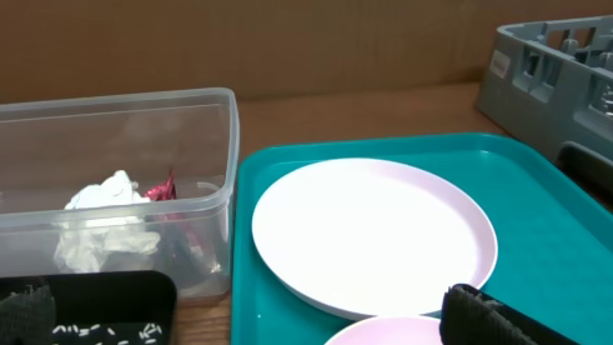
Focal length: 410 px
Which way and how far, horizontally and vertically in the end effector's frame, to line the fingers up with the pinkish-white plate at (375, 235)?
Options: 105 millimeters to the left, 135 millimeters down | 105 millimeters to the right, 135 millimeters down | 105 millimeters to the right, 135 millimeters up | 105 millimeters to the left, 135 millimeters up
105 millimeters to the right, 135 millimeters down
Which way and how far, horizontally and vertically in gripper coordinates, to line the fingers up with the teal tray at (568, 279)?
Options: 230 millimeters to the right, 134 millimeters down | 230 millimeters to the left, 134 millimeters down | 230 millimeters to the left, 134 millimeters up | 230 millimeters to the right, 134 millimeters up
230 millimeters to the right, 134 millimeters down
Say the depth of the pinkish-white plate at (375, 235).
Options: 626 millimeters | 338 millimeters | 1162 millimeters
338 millimeters
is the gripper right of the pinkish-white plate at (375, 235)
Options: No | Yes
No
